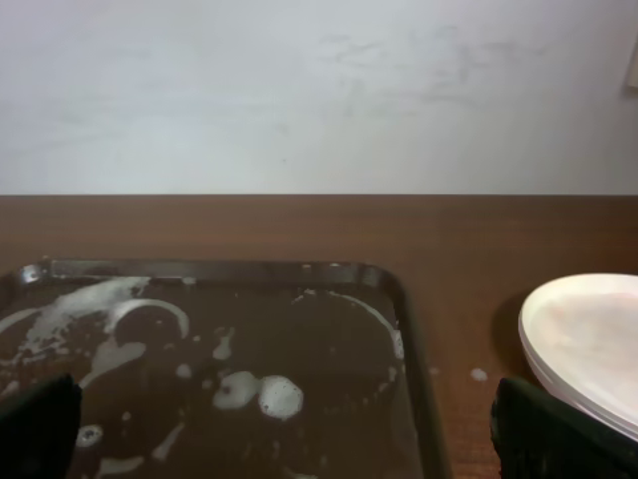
Could you check which is nearer to the camera, the spot at 136,166 or the spot at 407,296? the spot at 407,296
Depth to the spot at 440,260, please. In cm, please. No need to be exact. 47 cm
Is the spot at 420,230 less than 100 cm from the camera? (Y/N) Y
Tell me the distance from the viewpoint to the spot at 457,308. In cm, please. No need to be exact. 40 cm
Tell me the distance from the viewpoint to the spot at 273,57. In cm, please. No need to be exact. 55 cm
